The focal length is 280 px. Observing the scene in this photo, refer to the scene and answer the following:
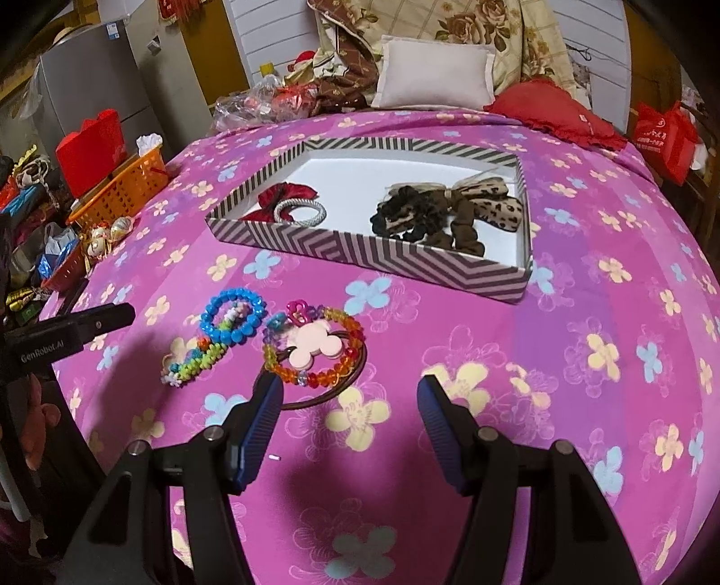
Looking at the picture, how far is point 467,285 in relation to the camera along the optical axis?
0.609 ft

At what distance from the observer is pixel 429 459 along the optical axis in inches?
5.10

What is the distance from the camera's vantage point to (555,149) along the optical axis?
350 millimetres

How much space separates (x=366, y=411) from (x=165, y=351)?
191 millimetres

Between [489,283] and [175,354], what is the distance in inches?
10.29

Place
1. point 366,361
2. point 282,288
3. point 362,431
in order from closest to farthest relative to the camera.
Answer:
point 362,431 → point 366,361 → point 282,288

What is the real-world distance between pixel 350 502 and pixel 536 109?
815 millimetres

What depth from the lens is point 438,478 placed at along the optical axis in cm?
12.2

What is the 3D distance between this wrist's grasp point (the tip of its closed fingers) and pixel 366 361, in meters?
0.048

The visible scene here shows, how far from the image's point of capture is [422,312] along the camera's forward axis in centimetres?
19.1

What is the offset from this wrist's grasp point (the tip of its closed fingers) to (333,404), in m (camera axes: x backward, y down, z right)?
(-0.032, 0.023, -0.010)

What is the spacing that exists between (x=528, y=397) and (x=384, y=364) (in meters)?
0.097

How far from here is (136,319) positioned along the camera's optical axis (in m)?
0.253

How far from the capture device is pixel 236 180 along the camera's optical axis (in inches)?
16.81

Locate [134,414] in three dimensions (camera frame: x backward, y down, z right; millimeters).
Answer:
(-176, 94, -189)

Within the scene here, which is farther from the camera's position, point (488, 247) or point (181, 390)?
point (488, 247)

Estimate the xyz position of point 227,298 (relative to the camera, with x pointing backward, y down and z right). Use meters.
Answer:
(-0.234, -0.009, -0.109)

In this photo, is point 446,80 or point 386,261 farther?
point 446,80

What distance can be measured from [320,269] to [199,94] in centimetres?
166.9

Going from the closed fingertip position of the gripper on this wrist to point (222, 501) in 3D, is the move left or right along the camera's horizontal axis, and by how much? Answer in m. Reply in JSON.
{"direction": "left", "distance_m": 0.031}

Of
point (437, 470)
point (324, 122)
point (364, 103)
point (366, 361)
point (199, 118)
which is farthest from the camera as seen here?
point (199, 118)

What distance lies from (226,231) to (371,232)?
15.8 cm

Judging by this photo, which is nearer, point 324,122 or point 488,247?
point 488,247

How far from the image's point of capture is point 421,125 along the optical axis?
0.445m

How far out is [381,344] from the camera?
0.181 m

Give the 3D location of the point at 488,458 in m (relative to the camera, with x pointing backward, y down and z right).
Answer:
(-0.062, 0.043, 0.040)

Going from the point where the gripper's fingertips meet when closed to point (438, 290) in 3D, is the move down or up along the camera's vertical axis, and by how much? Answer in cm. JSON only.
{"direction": "up", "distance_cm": 5.0}
